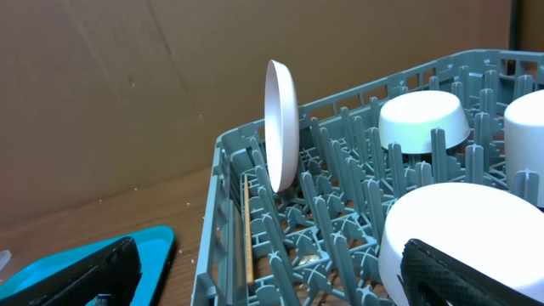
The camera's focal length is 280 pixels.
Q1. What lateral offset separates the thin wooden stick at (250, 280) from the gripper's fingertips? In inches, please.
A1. Just about 0.8 inches to the left.

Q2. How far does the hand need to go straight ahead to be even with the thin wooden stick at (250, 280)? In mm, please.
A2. 134 millimeters in the pointing direction.

